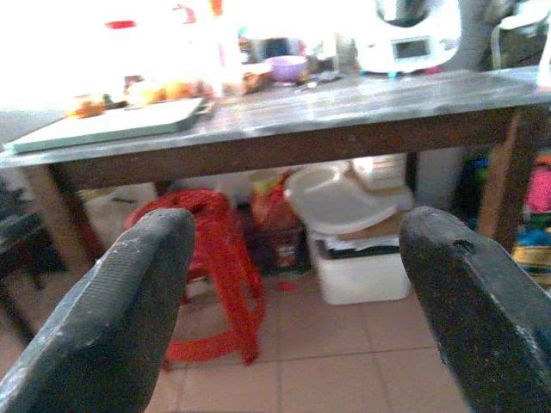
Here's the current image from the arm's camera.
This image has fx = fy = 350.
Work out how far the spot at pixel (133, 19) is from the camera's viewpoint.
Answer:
Looks like 1138 mm.
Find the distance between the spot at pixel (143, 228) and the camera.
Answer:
Roughly 80 mm from the viewpoint.
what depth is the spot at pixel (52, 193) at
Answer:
755 mm from the camera.
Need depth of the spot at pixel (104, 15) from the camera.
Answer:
Estimated at 1167 mm.
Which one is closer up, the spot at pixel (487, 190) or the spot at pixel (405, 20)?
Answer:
It's the spot at pixel (487, 190).
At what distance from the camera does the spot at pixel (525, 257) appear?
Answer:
I'd say 983 mm.
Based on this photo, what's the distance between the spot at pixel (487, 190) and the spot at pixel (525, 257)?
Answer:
~326 mm
